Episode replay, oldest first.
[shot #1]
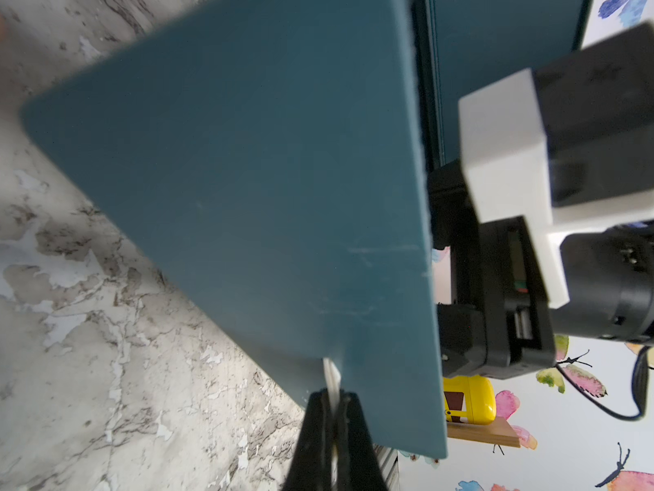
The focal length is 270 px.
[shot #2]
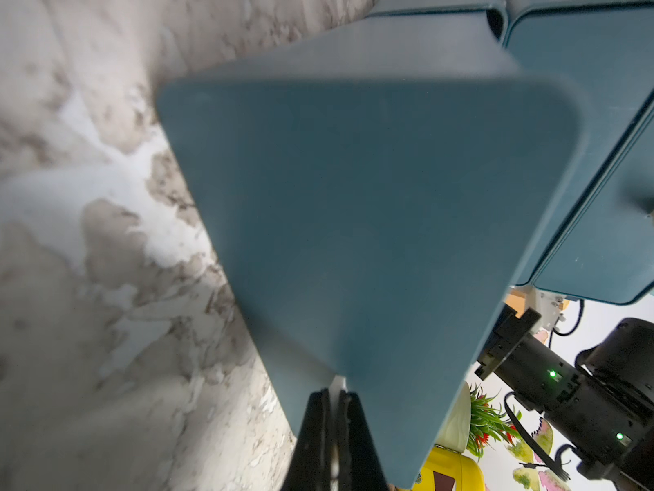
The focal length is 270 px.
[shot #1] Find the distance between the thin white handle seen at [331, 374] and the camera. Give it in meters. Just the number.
0.095
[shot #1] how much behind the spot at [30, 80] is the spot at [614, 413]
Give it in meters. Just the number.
0.377
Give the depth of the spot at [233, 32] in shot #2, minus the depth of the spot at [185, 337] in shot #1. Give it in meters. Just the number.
-0.093
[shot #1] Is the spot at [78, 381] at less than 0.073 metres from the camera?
nope
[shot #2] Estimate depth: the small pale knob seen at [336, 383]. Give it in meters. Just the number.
0.090
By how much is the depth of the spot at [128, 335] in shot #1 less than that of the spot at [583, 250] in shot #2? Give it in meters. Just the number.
0.053
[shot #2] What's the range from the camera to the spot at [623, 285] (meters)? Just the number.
0.196
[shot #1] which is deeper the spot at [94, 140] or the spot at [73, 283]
spot at [73, 283]
